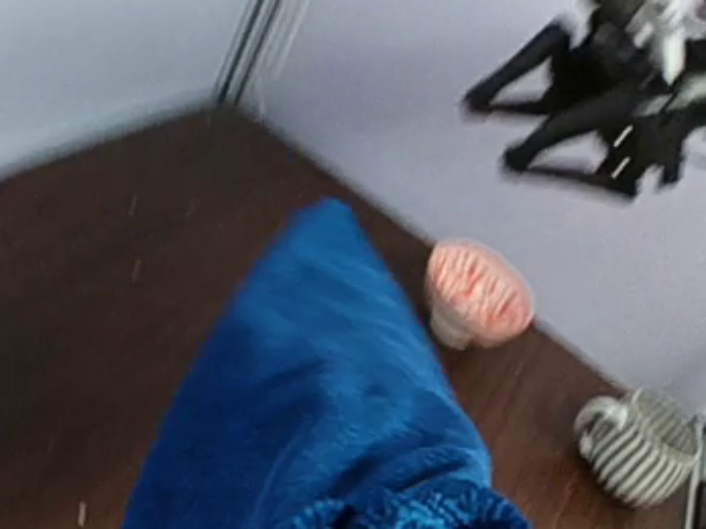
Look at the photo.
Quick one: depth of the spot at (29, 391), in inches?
The distance between the lens and the spot at (29, 391) is 16.0 in.
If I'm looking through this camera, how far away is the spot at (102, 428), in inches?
From the lens, the spot at (102, 428) is about 16.3 in away.
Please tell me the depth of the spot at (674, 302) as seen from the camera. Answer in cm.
The z-distance from the camera to the spot at (674, 302) is 70.8 cm.
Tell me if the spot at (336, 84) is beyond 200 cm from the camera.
no
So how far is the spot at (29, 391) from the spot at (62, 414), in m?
The 3D distance between the spot at (29, 391) and the spot at (62, 414) comes to 0.027 m.
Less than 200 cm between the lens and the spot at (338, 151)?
yes
